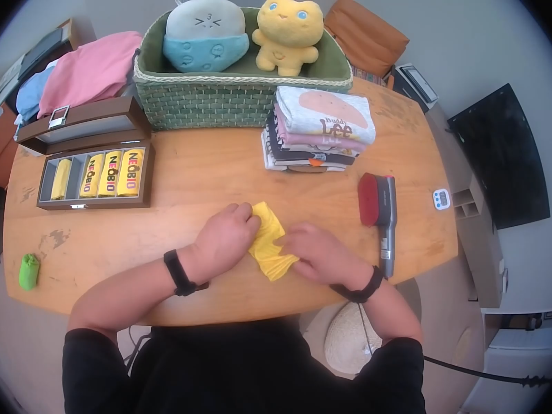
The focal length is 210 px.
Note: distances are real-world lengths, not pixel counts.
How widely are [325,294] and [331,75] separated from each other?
484 mm

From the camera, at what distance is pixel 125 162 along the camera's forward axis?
318 mm

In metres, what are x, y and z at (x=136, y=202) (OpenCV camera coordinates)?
(-0.242, -0.009, 0.310)

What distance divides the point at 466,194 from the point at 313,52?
2.106m

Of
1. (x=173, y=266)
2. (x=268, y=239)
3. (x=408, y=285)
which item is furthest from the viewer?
(x=408, y=285)

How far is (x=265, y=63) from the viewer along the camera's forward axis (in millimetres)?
475

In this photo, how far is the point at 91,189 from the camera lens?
290mm

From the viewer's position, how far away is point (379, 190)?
1.404ft

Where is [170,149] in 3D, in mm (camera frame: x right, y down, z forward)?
(-219, -122, 392)

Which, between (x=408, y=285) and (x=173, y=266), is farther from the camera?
(x=408, y=285)

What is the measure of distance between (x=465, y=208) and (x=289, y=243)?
2221 millimetres

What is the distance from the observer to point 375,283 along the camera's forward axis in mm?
333

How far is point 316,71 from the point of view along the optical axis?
451mm

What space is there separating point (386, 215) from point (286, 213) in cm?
23.1

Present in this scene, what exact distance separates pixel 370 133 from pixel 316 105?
0.388 ft

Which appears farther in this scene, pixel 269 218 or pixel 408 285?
pixel 408 285

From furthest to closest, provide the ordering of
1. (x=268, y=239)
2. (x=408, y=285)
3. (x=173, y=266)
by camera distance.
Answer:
(x=408, y=285) → (x=268, y=239) → (x=173, y=266)

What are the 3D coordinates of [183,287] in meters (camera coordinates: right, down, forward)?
(-0.132, 0.115, 0.268)

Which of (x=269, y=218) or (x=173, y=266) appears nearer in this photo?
(x=173, y=266)

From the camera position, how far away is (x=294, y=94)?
30.8 cm

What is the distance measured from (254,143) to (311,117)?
0.177 metres

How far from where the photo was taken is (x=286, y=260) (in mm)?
351

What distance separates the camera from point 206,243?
11.77 inches
